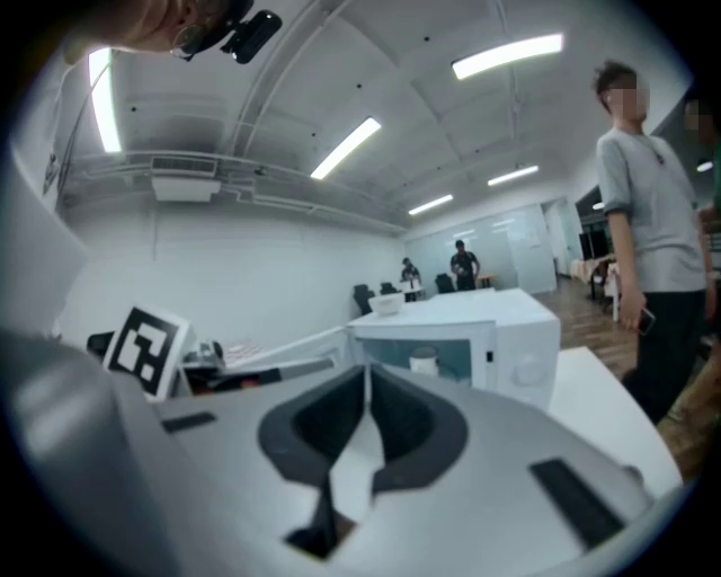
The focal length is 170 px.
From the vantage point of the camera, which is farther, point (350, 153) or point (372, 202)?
point (372, 202)

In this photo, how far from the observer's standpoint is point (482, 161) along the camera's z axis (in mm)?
3128

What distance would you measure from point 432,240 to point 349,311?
11.708 ft

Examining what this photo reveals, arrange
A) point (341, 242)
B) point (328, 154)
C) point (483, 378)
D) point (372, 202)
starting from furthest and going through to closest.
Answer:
1. point (372, 202)
2. point (341, 242)
3. point (328, 154)
4. point (483, 378)

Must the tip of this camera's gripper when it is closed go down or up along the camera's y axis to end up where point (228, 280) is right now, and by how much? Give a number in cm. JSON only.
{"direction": "up", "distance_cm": 11.6}

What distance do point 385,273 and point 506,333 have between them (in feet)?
15.945

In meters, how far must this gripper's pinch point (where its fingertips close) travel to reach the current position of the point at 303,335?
3.205

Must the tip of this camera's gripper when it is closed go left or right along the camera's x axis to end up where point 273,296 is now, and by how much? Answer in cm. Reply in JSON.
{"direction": "left", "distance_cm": 158.8}

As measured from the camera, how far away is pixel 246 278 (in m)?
2.461

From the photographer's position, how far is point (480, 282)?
4065mm

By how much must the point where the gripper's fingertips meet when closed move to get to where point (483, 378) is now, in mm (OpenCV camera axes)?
(221, 117, 139)

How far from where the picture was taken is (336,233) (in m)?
3.997

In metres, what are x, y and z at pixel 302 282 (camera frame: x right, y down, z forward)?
(-1.210, -0.034, 3.159)

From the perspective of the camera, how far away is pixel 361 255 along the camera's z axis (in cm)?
444.4

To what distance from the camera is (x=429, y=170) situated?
12.773 feet

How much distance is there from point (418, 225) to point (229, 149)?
17.893ft

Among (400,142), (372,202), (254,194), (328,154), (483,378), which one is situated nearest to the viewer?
(483,378)

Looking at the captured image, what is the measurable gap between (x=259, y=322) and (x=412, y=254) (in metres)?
4.986

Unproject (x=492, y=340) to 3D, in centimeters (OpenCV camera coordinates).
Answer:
(21.3, 9.5, 23.6)

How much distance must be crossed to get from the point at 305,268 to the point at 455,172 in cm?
441.2

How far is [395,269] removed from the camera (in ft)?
17.722

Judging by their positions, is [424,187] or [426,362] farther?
[424,187]

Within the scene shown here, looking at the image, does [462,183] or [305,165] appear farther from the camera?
[462,183]

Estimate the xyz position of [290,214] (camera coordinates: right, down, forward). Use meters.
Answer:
(-1.565, -1.449, 3.225)

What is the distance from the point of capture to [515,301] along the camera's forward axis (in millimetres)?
292

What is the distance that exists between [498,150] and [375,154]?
3037 mm

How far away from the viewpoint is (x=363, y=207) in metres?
4.356
